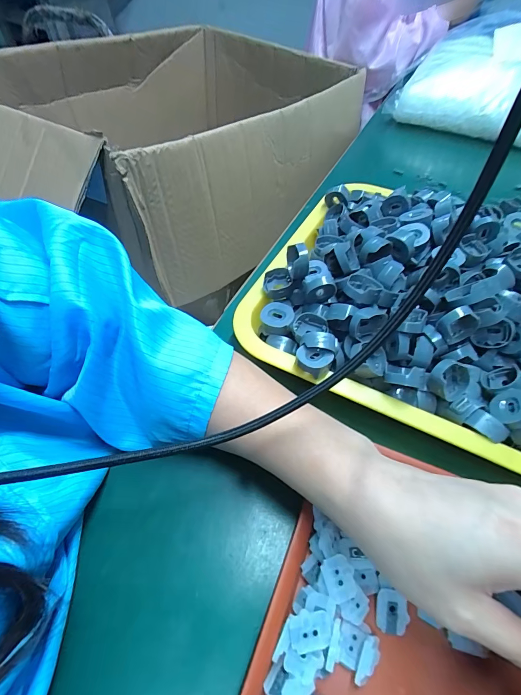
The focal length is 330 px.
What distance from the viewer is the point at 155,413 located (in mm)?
215

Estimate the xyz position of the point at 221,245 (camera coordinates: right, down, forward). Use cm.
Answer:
(-5.4, -14.1, 46.1)

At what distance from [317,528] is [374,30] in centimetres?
99.4

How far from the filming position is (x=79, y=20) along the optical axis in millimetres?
1000

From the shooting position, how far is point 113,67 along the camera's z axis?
0.71 metres

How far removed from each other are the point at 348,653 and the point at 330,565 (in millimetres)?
42

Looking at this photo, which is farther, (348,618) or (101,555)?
(101,555)

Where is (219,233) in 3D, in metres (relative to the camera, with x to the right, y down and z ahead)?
(-0.056, -0.153, 0.448)

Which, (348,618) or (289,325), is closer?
(348,618)

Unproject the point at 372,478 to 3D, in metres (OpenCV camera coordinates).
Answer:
(0.058, 0.068, 0.174)

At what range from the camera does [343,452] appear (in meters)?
0.18

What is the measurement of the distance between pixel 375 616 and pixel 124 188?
0.42m

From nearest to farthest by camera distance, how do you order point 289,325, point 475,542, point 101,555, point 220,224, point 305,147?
point 475,542 < point 101,555 < point 289,325 < point 220,224 < point 305,147

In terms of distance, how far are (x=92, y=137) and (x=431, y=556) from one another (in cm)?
44.5

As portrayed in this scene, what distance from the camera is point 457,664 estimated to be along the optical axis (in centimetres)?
18.0

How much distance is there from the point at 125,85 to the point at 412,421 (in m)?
0.91

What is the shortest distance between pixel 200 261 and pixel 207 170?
11.1 cm

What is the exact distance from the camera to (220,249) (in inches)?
18.23

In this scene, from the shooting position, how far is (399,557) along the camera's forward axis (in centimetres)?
15.5

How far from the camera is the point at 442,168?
2.036 feet

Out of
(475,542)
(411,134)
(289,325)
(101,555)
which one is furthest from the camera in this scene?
(411,134)

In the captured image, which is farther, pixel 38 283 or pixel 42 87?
pixel 42 87

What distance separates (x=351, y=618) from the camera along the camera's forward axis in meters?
0.18
